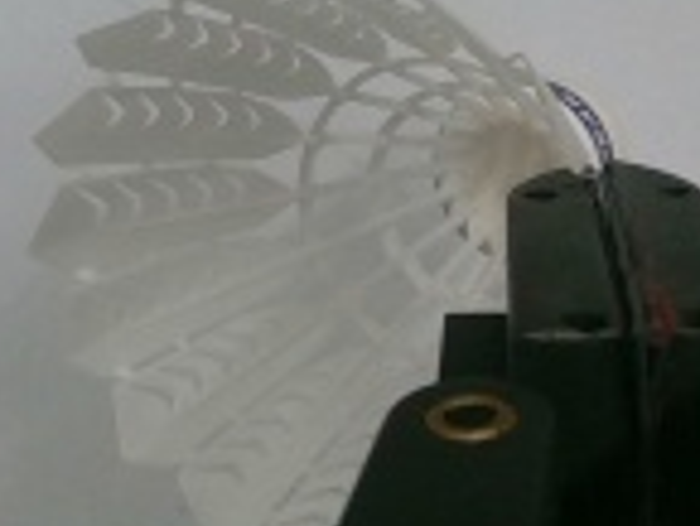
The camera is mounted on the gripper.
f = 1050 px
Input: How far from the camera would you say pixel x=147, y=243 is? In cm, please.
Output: 17.4 cm
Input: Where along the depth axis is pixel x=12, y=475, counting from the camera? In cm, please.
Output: 17.1 cm
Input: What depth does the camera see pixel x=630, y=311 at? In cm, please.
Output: 9.1 cm
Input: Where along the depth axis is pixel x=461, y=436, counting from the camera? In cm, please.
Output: 7.8 cm
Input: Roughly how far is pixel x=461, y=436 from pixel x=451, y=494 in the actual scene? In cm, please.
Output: 0.8 cm
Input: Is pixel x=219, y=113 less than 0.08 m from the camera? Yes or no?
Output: no
